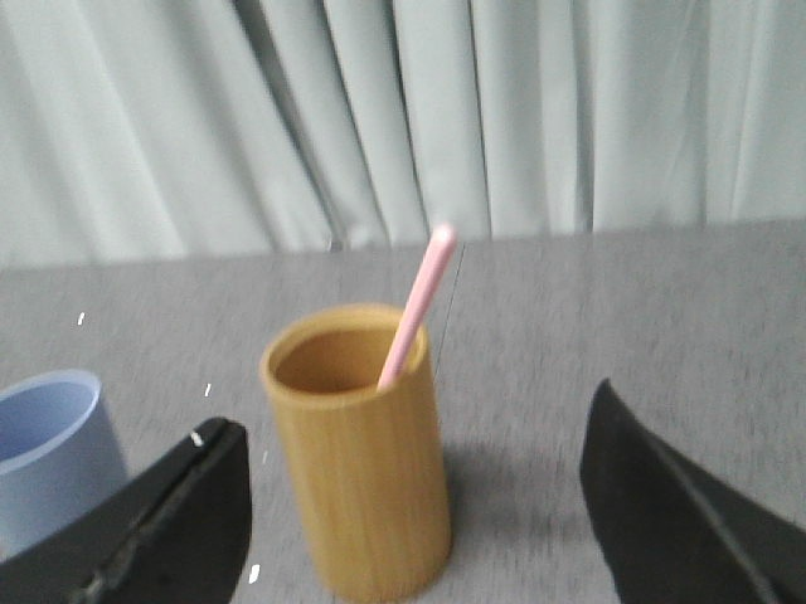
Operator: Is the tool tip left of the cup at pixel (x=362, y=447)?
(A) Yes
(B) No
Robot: (B) No
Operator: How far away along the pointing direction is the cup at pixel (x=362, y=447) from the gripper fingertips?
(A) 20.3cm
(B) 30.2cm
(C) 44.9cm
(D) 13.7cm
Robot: (D) 13.7cm
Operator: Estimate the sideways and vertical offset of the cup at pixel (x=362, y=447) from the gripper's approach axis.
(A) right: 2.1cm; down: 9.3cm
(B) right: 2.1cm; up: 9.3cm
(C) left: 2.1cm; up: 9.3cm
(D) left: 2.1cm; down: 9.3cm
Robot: (D) left: 2.1cm; down: 9.3cm
